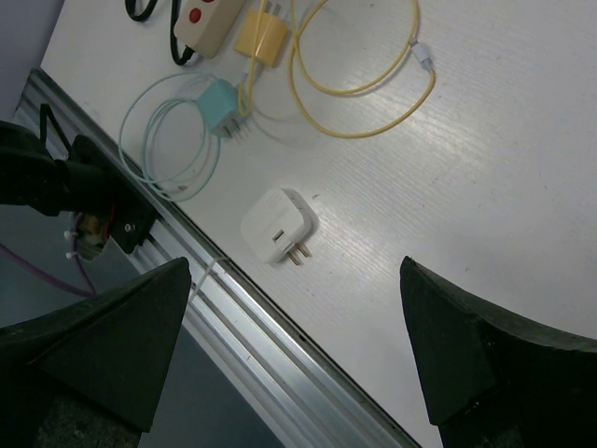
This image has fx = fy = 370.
The range from the camera to the surface at 278,415 is 0.356 meters.
Looking through the camera, the surface at 262,423 is about 0.364 meters away.
Measured from the camera, the surface at 189,412 is 0.409 meters away.
The range from the camera to the surface at 156,40 is 0.467 meters.
From the camera, the surface at 570,272 is more distant than the surface at 53,316 by 0.164 meters.
The surface at 287,19 is at a depth of 0.372 meters.
The distance of the surface at 189,412 from the surface at 287,19 is about 0.437 meters.
